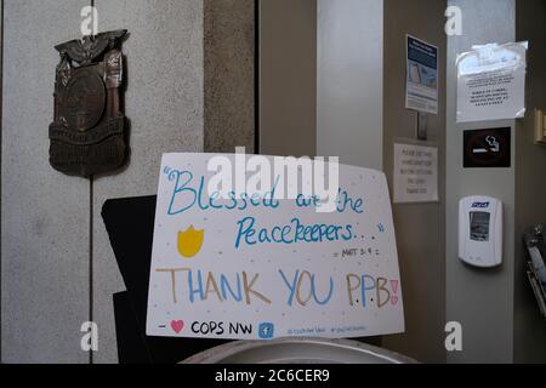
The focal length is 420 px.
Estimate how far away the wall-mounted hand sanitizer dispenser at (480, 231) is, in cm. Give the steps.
Edges: (480, 195), (480, 267)
Actual size ~ 31.1 cm
Size in the image = 267 - 195 = 72 px
Depth = focal length * actual size / size in the image = 420 * 31.1 / 72 = 181.4 cm
